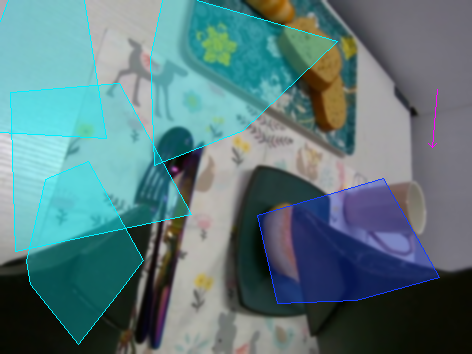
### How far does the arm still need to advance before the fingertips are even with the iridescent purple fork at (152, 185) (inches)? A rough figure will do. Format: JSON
{"result_in": 4}

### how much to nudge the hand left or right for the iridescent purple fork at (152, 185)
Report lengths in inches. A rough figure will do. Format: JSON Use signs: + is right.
{"right_in": -3}

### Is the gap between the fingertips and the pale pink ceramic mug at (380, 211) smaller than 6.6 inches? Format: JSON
{"result": false}

